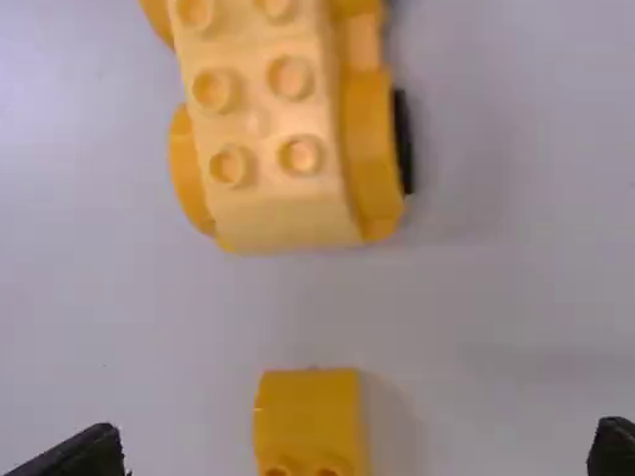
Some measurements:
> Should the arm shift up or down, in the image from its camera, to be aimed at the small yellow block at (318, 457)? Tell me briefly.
Down, in the camera frame.
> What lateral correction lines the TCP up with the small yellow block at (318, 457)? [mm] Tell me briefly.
It comes to 12 millimetres to the left.
